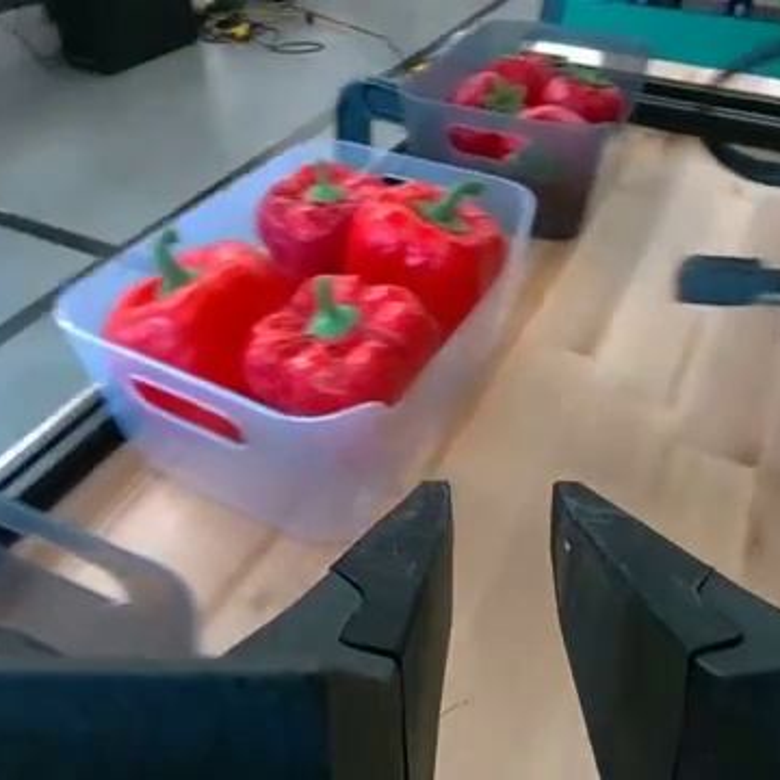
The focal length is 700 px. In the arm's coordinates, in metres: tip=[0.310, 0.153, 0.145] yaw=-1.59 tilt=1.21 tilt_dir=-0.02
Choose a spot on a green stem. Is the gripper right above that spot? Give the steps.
Green stem: pixel (336, 315)
Where the gripper would land: below the image
Offset right in the image ≈ -0.051 m
Offset up in the image ≈ 0.149 m
Image right, in the arm's axes = (cos(yaw), sin(yaw)) = (cos(-1.59), sin(-1.59)) = (-0.019, -1.000)
Image up, in the arm's axes = (-sin(yaw), cos(yaw)) = (1.000, -0.019)
Move = offset right × image right + offset up × image up = -0.051 × (-0.019, -1.000) + 0.149 × (1.000, -0.019) = (0.150, 0.048) m
Goal = tip + move = (0.310, 0.153) + (0.150, 0.048) = (0.460, 0.201) m
Distance to move = √(0.150² + 0.048²) = 0.157 m
Lined up (within 0.02 m)? 0.157 ≥ 0.02, so no
